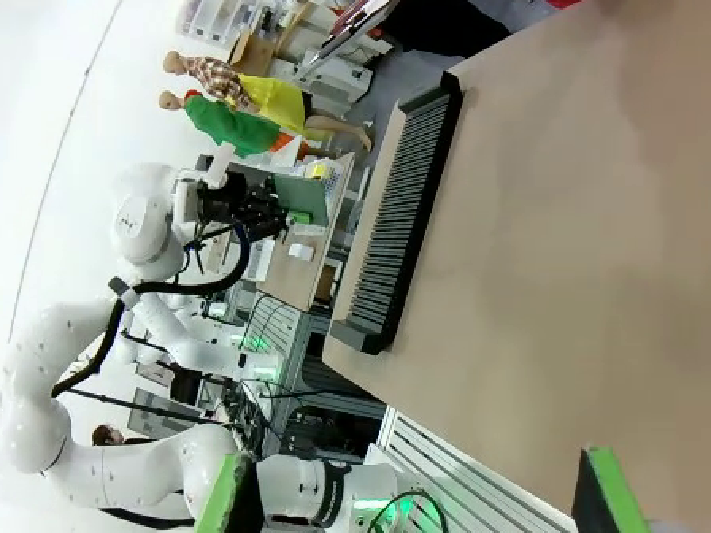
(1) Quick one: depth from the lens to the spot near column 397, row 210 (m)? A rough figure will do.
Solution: 0.98 m
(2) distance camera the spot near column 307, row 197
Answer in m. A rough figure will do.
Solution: 1.00 m
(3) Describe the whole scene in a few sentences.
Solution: The view is turned sideways and shows a cluttered workshop or lab with a large, mostly bare brown tabletop holding a long black ridged rack. White robot arms with black cables stand beside the table, some with glowing green lights. Behind them are another desk with items on it, mannequins in colourful clothes, and various boxes and equipment.
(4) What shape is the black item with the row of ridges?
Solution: It is a long, narrow rectangle.
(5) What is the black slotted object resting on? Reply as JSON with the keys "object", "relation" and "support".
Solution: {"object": "black slotted object", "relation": "on", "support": "light brown tabletop"}
